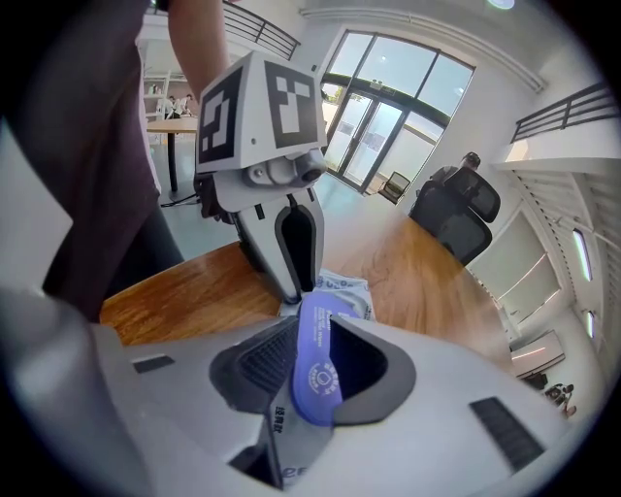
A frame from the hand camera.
The surface at (332, 269) is how far from the camera?
Answer: ~22 centimeters
From this vantage point, how far off is the surface at (402, 149)?
Answer: ~281 centimeters
Which object lies further away from the lens, the surface at (380, 129) or the surface at (440, 182)?
Answer: the surface at (380, 129)
At what distance from the camera does the surface at (393, 158) appear?
Answer: ~301 centimeters
How distant is the surface at (380, 129) from the surface at (396, 156)?
Answer: ~80 centimeters
Let me know the depth of the surface at (188, 306).
Answer: ~11 centimeters
